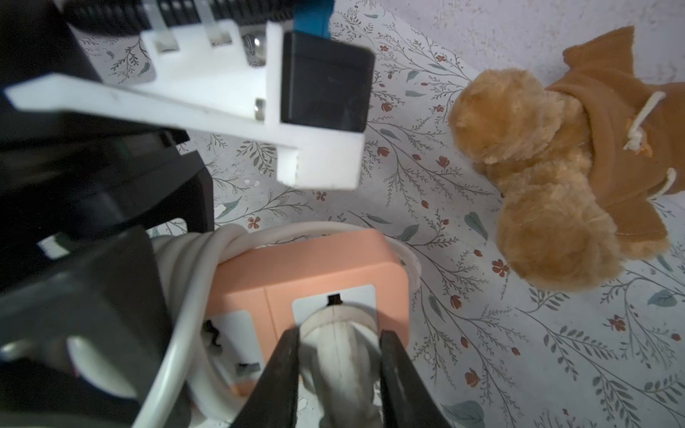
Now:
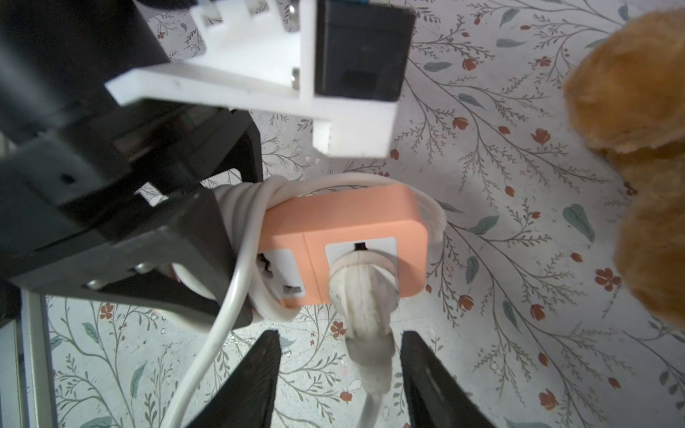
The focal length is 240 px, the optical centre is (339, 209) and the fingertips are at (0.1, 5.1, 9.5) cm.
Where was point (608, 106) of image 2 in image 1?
[473, 129]
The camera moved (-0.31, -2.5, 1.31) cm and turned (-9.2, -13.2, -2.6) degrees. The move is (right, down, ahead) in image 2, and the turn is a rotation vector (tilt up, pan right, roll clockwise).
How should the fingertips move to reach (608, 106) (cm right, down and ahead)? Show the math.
Same point in image 1: (473, 129)
Lens distortion: small
With the camera's turn undone = (473, 129) rotated by (9.2, 13.2, 2.6) degrees = (579, 72)
Shift in y = 72 - 106 = -34 px
Pixels from centre = 72 - 209 = -137 px
Depth = (focal length × move down - pixels from centre × move ahead) / shift = (240 × (-2.5) - (-137) × 1.31) / (-34) = (-600 - (-179.47)) / (-34) = -420.53 / (-34) = 12.4 cm
Right of the camera ≈ 14.0 cm
Down from the camera ≈ -5.0 cm
From the fingertips = (right, down, depth) - fingertips = (14.0, -5.0, 12.4) - (0.1, 5.1, 9.5) = (13.9, -10.1, 2.9) cm
Between the fingers? no
